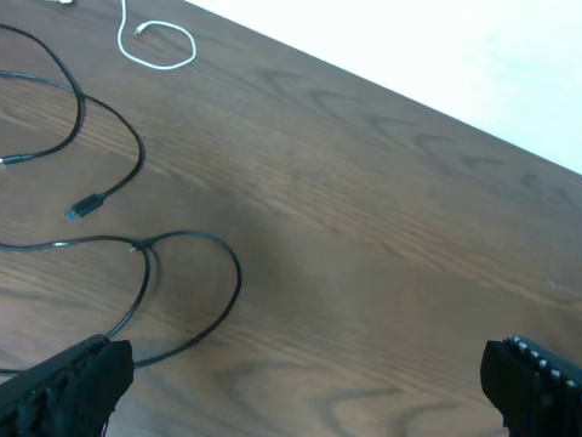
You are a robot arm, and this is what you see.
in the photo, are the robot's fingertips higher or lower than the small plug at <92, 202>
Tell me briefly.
In the photo, the robot's fingertips appear lower than the small plug at <92, 202>.
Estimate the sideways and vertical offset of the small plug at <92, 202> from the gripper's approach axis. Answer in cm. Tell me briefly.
Go 24.7 cm to the left and 10.7 cm down.
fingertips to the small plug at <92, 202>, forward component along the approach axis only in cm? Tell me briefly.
33.8 cm forward.
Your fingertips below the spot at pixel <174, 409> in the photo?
No.
